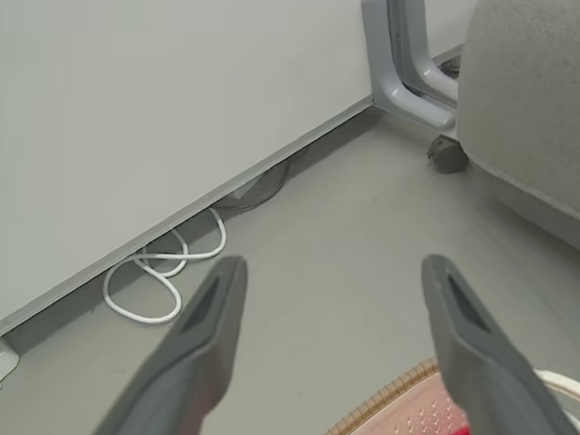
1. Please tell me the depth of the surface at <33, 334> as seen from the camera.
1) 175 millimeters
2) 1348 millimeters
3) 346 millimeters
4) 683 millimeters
4)
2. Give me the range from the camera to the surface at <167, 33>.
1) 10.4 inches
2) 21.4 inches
2)
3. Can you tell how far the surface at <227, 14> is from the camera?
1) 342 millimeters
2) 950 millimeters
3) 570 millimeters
3)
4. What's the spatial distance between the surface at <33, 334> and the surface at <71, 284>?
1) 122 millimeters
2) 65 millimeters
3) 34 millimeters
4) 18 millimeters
1)
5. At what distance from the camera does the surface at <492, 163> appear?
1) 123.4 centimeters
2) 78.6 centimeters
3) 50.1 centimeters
3)
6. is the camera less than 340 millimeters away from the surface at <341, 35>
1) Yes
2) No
2)
